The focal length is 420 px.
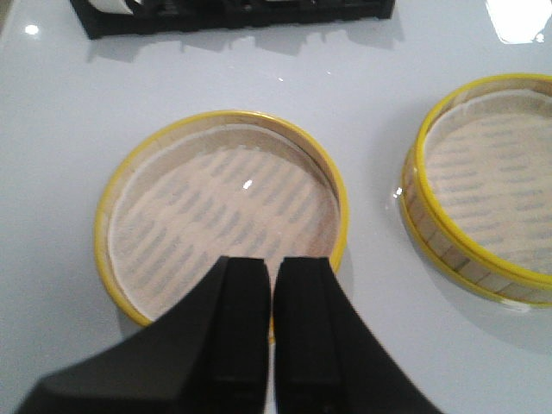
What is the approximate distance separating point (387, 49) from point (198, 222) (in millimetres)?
324

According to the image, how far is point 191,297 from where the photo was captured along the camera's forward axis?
0.297 ft

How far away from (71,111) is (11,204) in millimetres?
128

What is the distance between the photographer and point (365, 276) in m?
0.400

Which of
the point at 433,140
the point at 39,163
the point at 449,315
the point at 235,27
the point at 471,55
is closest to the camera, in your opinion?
the point at 449,315

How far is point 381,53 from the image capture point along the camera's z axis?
0.532 meters

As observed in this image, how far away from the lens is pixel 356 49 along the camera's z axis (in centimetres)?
53.7

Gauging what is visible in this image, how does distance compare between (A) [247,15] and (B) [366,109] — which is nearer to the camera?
(B) [366,109]

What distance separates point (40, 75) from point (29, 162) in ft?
0.427

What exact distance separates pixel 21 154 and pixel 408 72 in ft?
1.512

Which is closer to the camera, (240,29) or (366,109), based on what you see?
(366,109)

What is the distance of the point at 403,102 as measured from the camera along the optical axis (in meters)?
0.494

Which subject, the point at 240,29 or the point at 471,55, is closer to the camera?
the point at 471,55

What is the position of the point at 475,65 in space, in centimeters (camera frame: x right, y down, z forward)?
(24.0, -14.7, 51.4)

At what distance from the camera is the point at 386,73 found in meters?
0.516

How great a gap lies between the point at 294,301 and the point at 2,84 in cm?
57.9

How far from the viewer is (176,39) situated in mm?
558

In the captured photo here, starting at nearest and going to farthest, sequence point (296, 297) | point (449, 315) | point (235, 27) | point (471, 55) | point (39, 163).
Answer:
point (296, 297) < point (449, 315) < point (39, 163) < point (471, 55) < point (235, 27)

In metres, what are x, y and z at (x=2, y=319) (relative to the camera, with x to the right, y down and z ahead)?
(-0.255, 0.123, 0.396)

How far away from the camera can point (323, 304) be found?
93 mm

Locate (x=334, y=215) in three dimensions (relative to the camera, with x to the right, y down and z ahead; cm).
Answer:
(5.3, 2.5, 38.7)

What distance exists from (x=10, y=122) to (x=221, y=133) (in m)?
0.265

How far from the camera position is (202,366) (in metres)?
0.071
